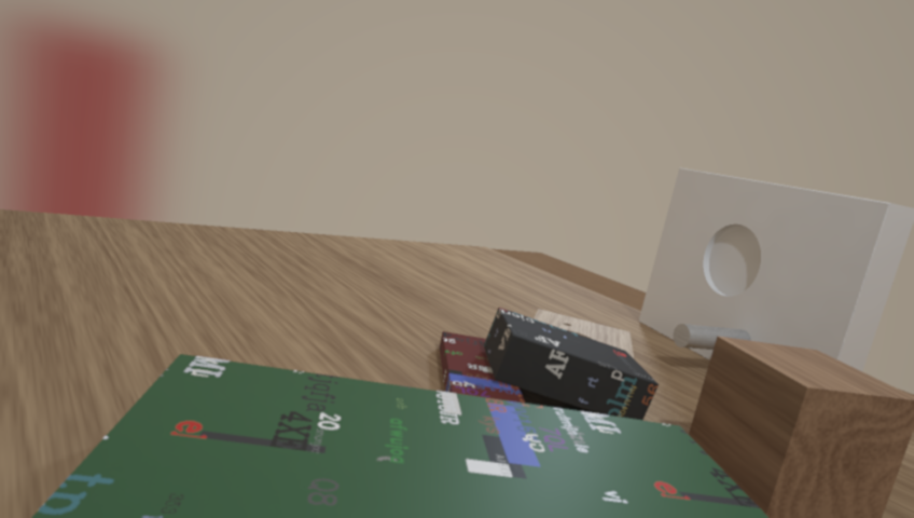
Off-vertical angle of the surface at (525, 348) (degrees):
0°
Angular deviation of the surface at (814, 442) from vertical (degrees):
0°
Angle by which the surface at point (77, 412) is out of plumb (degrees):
90°
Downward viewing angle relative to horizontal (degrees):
11°
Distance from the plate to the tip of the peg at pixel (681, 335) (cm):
5 centimeters
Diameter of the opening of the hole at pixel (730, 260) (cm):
5 centimeters
